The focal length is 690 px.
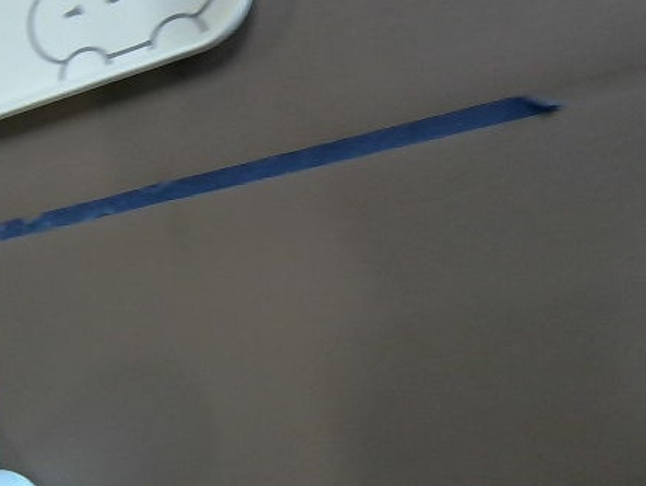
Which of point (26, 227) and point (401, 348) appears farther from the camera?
point (26, 227)

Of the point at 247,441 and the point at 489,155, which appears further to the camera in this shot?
the point at 247,441

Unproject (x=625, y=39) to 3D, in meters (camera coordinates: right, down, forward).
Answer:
(0.123, -0.082, 0.291)

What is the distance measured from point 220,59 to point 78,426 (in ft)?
0.676

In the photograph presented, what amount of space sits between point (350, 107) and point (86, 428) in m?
0.217

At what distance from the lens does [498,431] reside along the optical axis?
309 millimetres

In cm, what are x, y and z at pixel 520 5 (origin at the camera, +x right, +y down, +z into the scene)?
(8.3, -10.1, 30.1)

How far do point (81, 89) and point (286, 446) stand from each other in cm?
20.5

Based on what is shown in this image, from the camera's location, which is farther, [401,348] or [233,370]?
[233,370]

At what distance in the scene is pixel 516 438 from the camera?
30.7 cm

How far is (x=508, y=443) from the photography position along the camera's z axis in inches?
12.15

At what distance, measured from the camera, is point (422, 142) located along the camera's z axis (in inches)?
12.33

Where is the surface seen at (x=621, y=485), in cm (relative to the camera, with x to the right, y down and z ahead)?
(12.3, 10.0, 29.7)

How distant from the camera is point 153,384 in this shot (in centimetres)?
35.2

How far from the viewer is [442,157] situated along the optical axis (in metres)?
0.311

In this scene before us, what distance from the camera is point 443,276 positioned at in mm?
313

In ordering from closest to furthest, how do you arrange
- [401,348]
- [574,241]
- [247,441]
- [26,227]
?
[574,241] < [401,348] < [247,441] < [26,227]

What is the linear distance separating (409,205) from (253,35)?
0.364ft

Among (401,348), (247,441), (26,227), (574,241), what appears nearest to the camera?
(574,241)

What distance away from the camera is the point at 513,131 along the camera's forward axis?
11.94 inches

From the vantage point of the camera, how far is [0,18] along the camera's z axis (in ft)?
1.205

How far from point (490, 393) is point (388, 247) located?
7.8cm

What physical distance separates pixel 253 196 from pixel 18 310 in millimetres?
151
